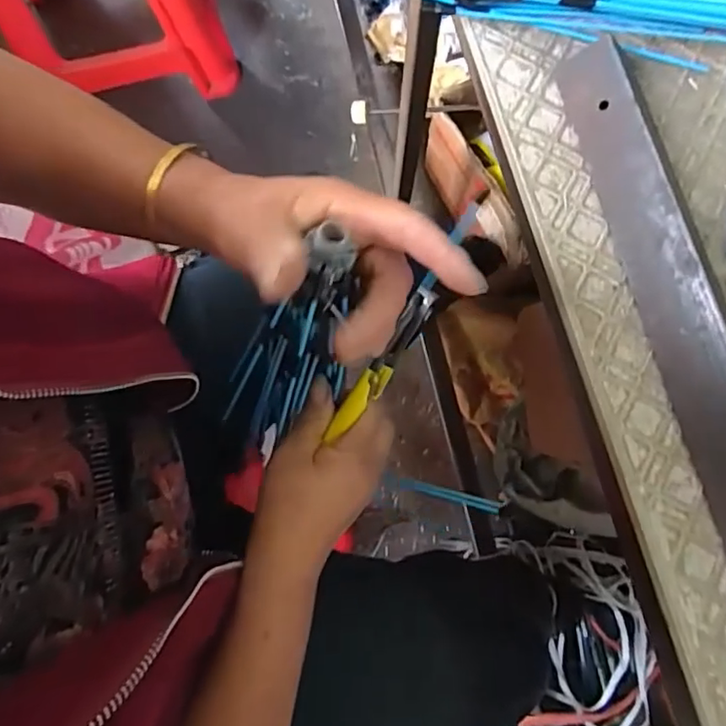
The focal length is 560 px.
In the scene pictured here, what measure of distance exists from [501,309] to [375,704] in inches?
32.49

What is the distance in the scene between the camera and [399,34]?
107.9 centimetres

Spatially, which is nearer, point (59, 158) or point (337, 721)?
point (59, 158)

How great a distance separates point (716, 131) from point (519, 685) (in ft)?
1.405

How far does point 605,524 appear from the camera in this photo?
3.032 ft

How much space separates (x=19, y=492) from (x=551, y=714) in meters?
0.899

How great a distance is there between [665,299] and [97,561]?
29.7 cm

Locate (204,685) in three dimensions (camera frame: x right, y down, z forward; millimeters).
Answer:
(-84, 170, 312)

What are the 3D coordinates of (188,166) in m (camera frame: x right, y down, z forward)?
(-0.092, -0.105, 0.291)

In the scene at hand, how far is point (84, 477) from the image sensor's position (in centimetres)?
24.8

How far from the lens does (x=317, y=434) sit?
347mm

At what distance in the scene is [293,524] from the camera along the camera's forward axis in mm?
317

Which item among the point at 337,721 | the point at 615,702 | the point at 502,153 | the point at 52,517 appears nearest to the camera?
the point at 52,517

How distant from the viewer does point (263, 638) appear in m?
0.305

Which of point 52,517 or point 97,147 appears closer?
point 52,517

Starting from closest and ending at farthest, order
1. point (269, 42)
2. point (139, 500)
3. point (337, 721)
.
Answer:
point (139, 500) < point (337, 721) < point (269, 42)

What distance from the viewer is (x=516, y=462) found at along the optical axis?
0.949m

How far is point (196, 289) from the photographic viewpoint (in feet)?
1.602

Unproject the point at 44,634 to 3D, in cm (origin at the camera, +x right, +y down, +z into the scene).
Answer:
(-11.5, 9.8, 21.3)

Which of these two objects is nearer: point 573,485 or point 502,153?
point 502,153

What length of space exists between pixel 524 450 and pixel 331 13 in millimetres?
1141

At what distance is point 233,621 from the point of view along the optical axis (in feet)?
1.020

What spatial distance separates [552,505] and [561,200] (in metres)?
0.730
